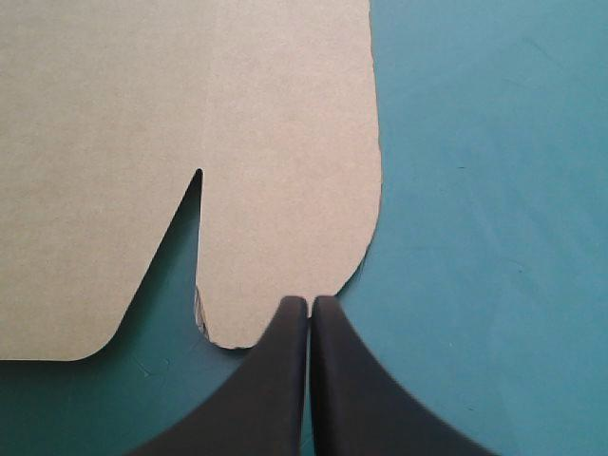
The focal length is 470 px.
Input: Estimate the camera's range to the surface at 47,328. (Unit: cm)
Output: It's about 22.3 cm away.
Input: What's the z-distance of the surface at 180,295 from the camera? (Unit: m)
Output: About 0.232 m.
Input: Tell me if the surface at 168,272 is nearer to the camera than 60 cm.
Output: Yes.
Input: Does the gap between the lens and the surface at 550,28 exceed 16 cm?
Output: Yes.
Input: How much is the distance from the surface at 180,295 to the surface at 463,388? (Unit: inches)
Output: Roughly 5.5 in in a straight line.
